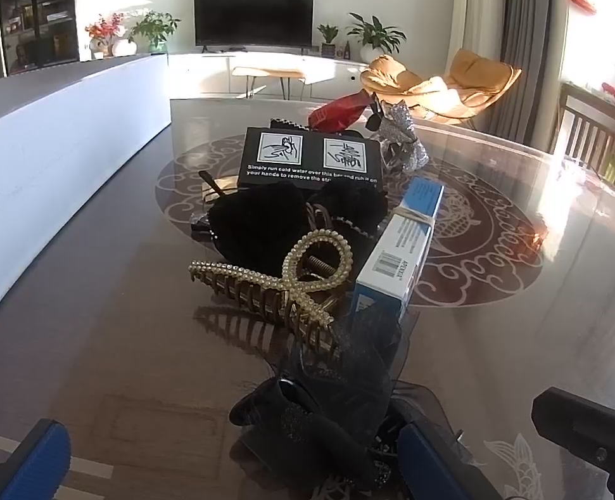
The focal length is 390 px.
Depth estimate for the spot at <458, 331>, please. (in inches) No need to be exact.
8 in

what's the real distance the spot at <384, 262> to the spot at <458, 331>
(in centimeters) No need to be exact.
7 cm

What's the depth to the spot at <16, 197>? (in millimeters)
187 mm

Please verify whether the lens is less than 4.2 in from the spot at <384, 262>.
No

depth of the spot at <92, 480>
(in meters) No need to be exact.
0.11 m

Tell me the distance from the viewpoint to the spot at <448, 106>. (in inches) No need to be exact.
74 in

